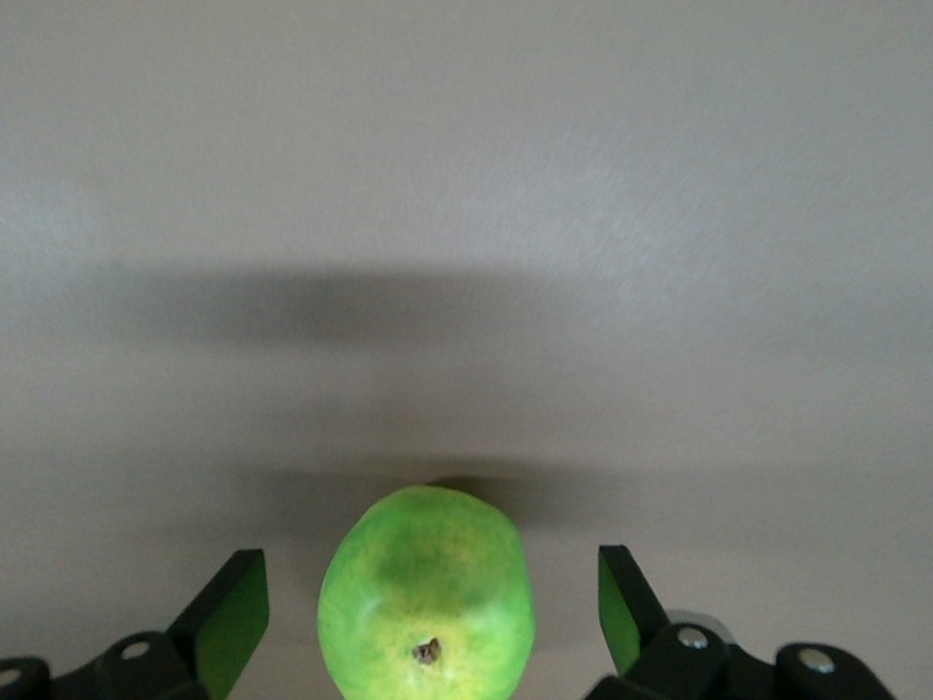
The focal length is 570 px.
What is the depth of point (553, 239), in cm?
21.6
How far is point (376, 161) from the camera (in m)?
0.212
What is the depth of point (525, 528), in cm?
23.4
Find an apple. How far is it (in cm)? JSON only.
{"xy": [426, 605], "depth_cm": 16.9}
